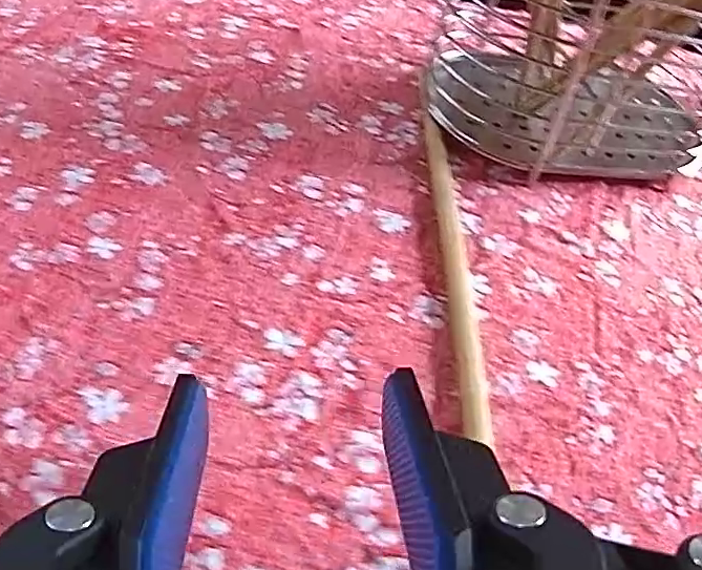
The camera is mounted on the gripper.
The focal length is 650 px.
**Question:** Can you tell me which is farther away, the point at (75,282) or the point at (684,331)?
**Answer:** point at (684,331)

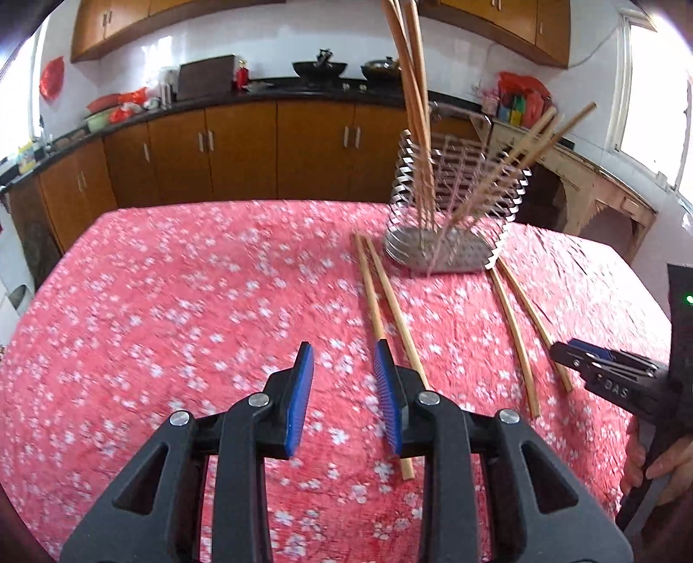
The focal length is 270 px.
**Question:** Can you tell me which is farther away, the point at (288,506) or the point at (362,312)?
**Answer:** point at (362,312)

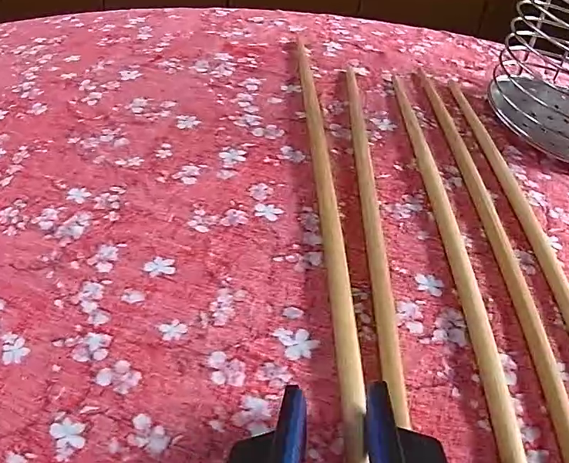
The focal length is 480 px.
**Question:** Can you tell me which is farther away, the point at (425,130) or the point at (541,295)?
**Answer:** point at (425,130)

